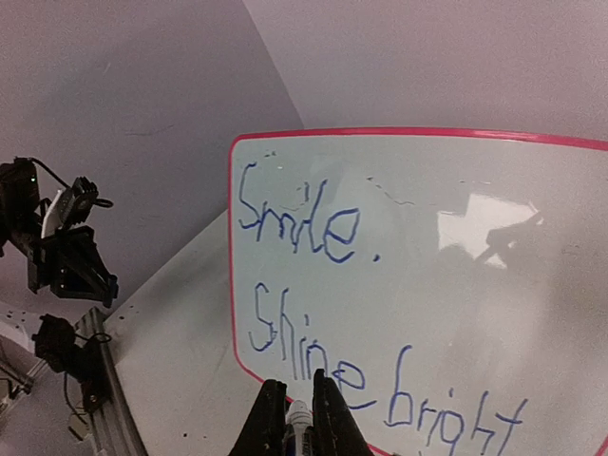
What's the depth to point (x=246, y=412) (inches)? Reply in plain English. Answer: From where the picture was taken, point (x=246, y=412) is about 15.3 inches away.
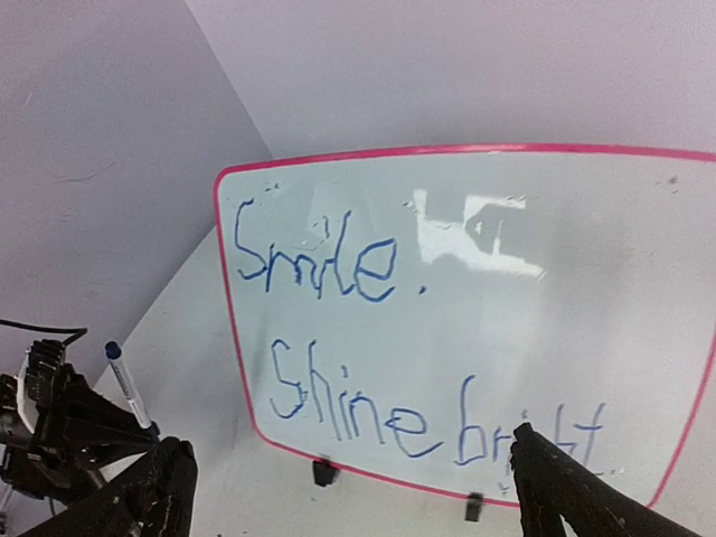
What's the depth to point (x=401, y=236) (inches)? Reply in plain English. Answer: From where the picture was taken, point (x=401, y=236) is about 10.6 inches away.
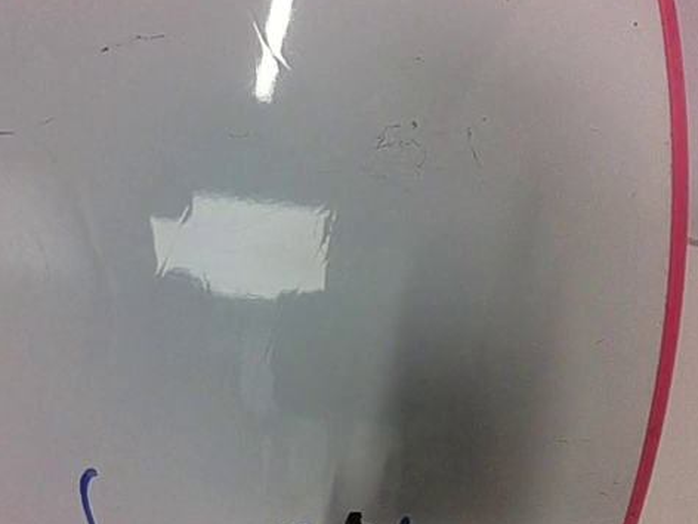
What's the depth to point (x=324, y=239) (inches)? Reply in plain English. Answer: From where the picture was taken, point (x=324, y=239) is about 5.2 inches away.
